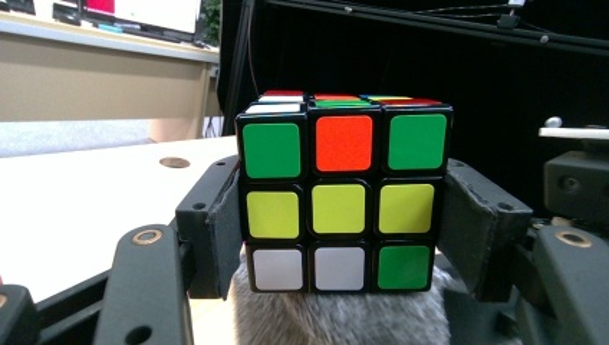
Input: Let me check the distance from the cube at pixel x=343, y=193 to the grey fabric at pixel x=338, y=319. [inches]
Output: 1.7
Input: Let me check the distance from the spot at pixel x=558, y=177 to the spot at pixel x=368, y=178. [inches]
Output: 4.8
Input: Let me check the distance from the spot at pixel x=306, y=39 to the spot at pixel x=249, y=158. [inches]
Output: 56.3
